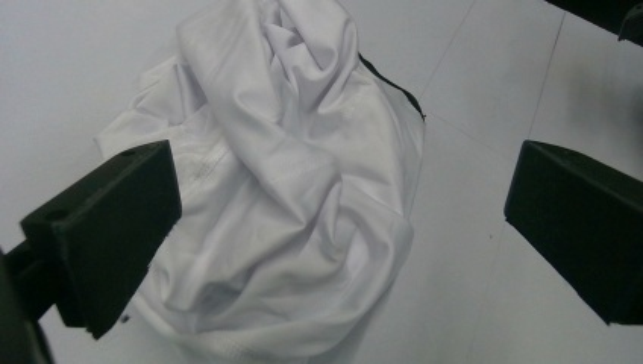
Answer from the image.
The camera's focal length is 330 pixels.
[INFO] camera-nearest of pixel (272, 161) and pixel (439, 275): Pixel (272, 161)
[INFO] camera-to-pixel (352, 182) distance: 0.162m
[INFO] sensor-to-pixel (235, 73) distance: 0.147m
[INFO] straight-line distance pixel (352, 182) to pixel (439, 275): 0.086m
